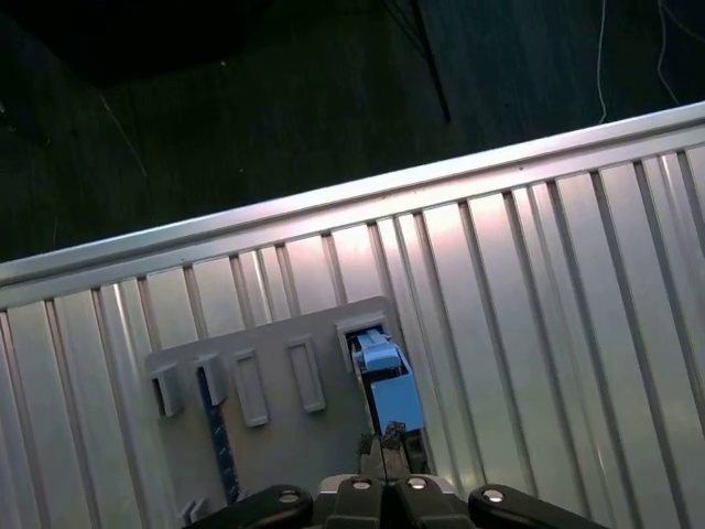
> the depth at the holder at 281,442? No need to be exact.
35 cm
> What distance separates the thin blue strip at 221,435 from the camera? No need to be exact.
34 cm
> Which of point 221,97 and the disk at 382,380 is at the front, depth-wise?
The disk at 382,380
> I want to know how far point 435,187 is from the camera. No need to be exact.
37 cm
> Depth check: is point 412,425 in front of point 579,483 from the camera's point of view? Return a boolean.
True
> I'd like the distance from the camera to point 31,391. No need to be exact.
35 cm
